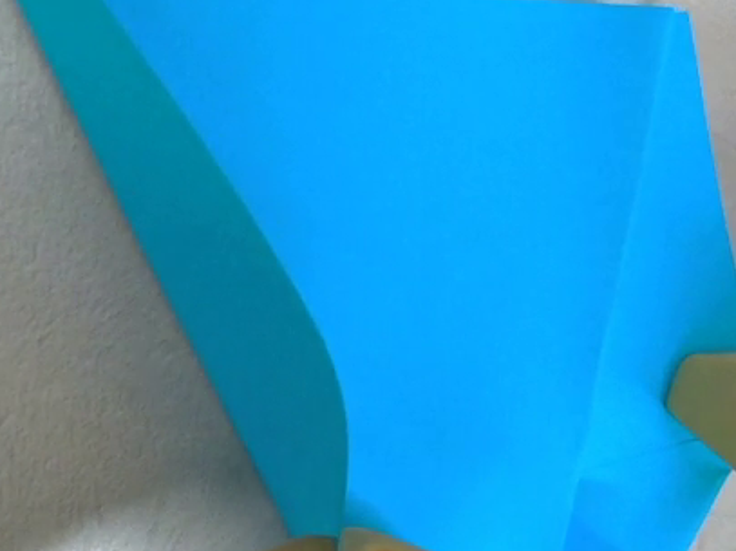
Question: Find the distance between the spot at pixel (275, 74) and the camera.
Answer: 10.9 cm

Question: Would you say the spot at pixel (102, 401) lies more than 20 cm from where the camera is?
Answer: no

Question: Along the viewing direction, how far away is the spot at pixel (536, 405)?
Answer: 15.4 cm

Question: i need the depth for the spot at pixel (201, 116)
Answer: 10.2 cm

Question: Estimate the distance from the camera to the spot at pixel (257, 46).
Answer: 10.7 cm

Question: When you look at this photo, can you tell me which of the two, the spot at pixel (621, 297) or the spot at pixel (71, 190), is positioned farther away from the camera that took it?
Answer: the spot at pixel (621, 297)

